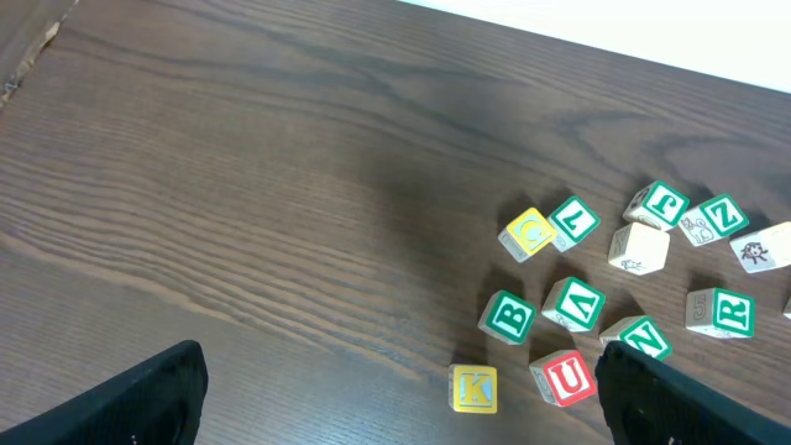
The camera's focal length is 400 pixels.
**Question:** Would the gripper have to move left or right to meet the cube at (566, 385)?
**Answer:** Right!

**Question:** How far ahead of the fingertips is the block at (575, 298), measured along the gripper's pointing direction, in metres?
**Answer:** I'd say 0.17 metres.

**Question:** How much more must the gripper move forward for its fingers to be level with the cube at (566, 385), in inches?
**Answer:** About 5 inches, forward only.

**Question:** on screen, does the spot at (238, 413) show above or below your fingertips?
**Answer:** The spot at (238, 413) appears below the fingertips in the picture.

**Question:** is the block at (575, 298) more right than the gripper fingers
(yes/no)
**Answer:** yes

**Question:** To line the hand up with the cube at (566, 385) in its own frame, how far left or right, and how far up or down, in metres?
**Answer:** Move 0.12 metres right and 0.15 metres down.

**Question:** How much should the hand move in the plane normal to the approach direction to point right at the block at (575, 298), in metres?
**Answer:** Go 0.13 metres right and 0.11 metres down.

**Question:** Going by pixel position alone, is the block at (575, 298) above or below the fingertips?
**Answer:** The block at (575, 298) appears above the fingertips in the image.

